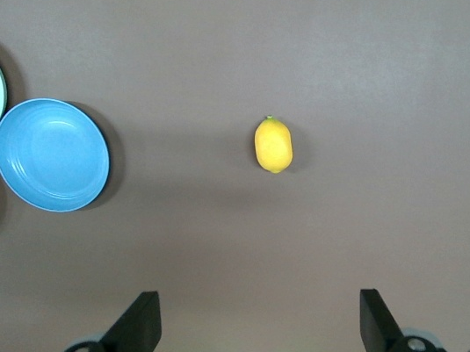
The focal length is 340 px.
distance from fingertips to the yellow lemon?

37.5 centimetres

